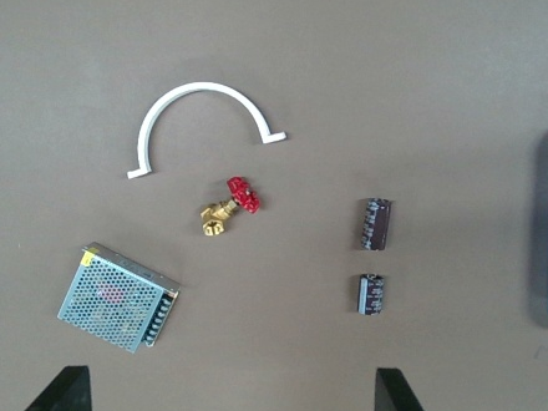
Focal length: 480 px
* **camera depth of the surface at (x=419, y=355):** 65 cm
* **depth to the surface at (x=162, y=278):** 63 cm
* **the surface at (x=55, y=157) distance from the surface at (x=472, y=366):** 62 cm
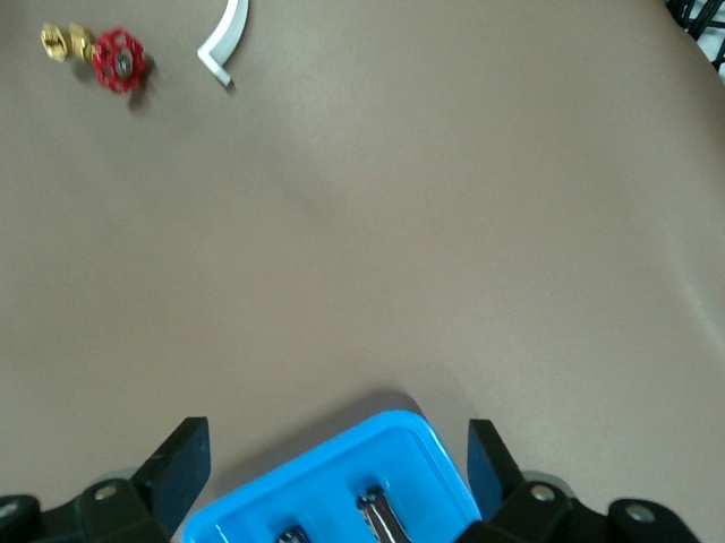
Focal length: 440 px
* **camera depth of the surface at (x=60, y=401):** 43 cm
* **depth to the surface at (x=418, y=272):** 41 cm
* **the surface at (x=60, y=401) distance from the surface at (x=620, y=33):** 63 cm
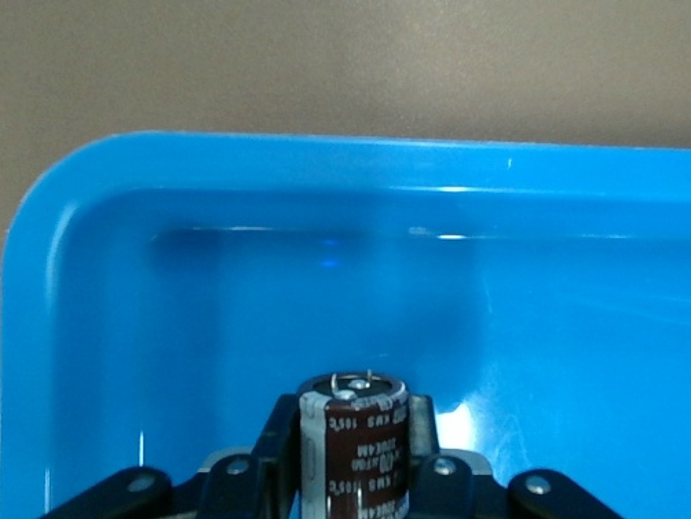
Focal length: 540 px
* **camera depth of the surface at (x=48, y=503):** 14 cm
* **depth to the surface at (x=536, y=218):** 15 cm
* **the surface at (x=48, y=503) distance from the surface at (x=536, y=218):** 15 cm
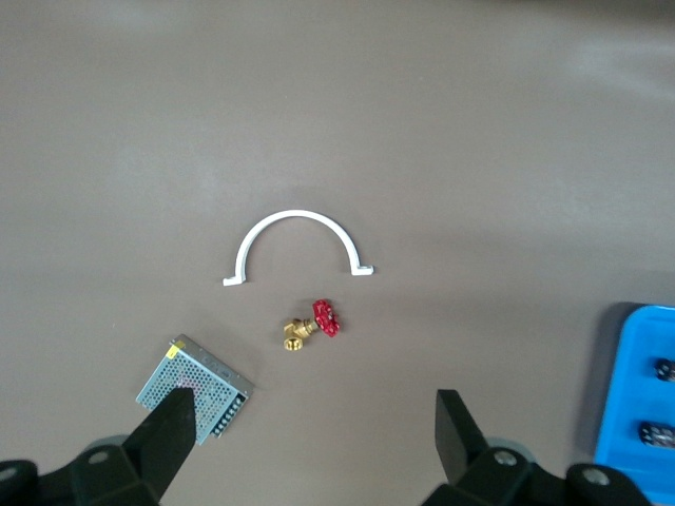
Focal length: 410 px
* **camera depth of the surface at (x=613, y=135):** 52 cm
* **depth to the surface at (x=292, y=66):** 53 cm
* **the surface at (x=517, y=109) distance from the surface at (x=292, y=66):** 30 cm
